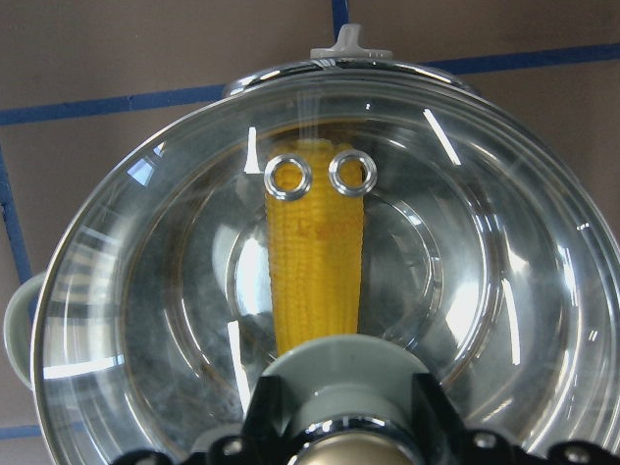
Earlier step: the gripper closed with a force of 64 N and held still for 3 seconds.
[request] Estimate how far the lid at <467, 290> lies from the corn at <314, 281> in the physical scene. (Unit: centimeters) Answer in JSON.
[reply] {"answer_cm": 10.4}
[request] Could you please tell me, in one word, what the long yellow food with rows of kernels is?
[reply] Corn
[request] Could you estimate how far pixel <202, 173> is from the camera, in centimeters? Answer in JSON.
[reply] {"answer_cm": 20.8}
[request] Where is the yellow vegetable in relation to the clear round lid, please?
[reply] Under the lid
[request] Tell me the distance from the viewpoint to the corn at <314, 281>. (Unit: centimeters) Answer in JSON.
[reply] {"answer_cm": 22.5}
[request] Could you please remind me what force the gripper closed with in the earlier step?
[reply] 64 N
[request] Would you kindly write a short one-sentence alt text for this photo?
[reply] A robot gripper is above a clear round lid, with a piece of corn visible beneath it.
